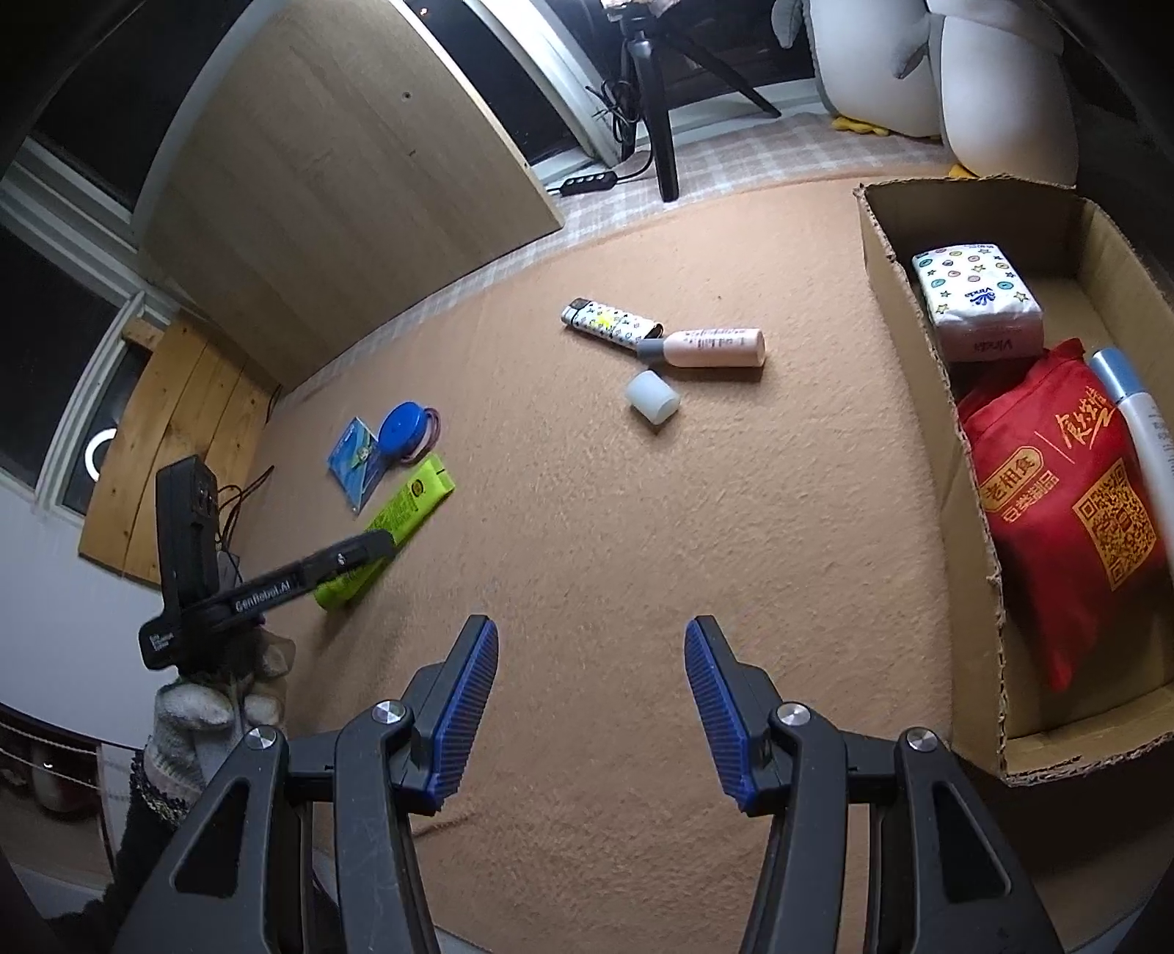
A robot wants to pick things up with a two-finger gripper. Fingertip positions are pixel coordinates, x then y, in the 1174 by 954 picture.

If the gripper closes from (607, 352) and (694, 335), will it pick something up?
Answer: No

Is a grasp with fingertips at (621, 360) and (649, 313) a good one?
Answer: Yes

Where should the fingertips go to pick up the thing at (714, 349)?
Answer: [[624, 374], [666, 315]]

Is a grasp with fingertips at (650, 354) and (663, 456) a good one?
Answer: No

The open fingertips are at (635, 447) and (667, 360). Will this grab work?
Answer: No

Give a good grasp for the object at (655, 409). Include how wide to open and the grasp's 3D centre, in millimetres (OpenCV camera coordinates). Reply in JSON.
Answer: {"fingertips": [[627, 371], [686, 437]], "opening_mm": 65, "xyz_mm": [36, -60, 246]}

